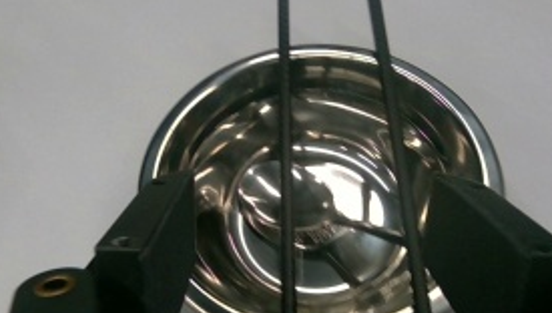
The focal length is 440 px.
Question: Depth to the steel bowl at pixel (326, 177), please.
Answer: About 0.211 meters.

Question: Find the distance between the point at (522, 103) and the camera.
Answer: About 0.246 meters.

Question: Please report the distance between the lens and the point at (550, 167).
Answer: About 0.221 meters.

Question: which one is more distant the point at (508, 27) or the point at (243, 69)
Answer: The point at (508, 27).

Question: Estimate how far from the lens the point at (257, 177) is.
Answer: About 0.208 meters.

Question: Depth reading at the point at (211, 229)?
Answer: About 0.191 meters.

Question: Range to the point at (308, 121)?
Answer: About 0.216 meters.

